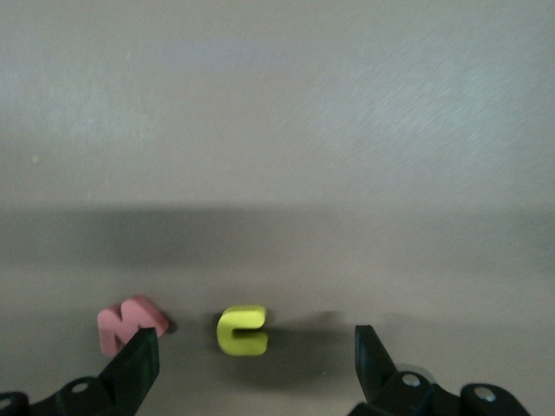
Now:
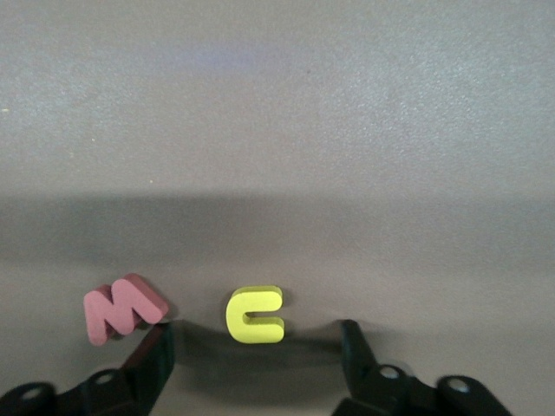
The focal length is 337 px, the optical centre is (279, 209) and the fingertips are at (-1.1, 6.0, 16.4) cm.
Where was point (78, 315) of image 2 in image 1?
[91, 325]
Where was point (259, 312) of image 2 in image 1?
[245, 328]
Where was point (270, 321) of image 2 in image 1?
[256, 337]
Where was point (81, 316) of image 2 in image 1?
[95, 329]
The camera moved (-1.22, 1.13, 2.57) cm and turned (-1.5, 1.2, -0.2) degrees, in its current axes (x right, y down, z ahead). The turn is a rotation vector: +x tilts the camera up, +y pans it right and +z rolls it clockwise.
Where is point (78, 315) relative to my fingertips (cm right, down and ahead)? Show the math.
Same point in image 1: (91, 325)
Lens distortion: small
Without the rotation = (91, 325) rotated by (1.5, -1.2, 0.2) degrees = (83, 316)
Disparity in x = 83 - 78 = 5 px, too small to triangulate
Estimated depth ≈ 15.5 cm
Right of the camera ≈ -9.4 cm
Down from the camera ≈ 5.0 cm
Offset = (right, down, depth) - fingertips = (-9.4, 5.0, 15.5) - (-1.1, 6.0, 16.4) = (-8.3, -1.0, -0.9) cm
If I closed now, would that point be between the fingertips? no
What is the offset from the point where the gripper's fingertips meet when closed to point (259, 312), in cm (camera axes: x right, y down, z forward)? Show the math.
Same point in image 1: (245, 328)
Lens distortion: small
Without the rotation = (245, 328) rotated by (1.5, -1.2, 0.2) degrees = (238, 318)
Disparity in x = 238 - 259 = -21 px
Pixels from centre = 238 - 279 = -41 px
Depth = (focal length · move right - pixels from centre · move ahead) / disparity = (337 · (-1.22) - (-41) · 2.57) / (-21) = (-411.14 - (-105.37)) / (-21) = -305.77 / (-21) = 14.6 cm
Right of the camera = (x - centre x) · depth / focal length = (259 - 279) · 14.6 / 337 = -0.9 cm
Down from the camera = (y - centre y) · depth / focal length = (312 - 209) · 14.6 / 337 = 4.5 cm
Offset = (right, down, depth) - fingertips = (-0.9, 4.5, 14.6) - (-1.1, 6.0, 16.4) = (0.2, -1.5, -1.8) cm
If I closed now, would that point be between the fingertips? maybe
